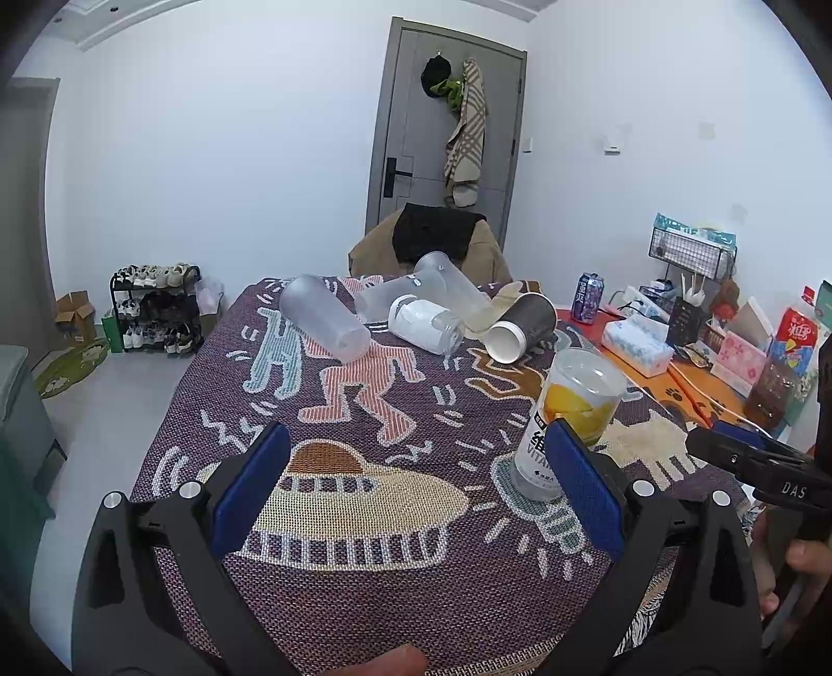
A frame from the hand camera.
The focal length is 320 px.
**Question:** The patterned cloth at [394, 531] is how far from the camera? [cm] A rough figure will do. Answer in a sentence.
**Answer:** I'd estimate 22 cm.

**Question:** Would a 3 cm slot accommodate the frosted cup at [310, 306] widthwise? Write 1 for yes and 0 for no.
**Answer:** 0

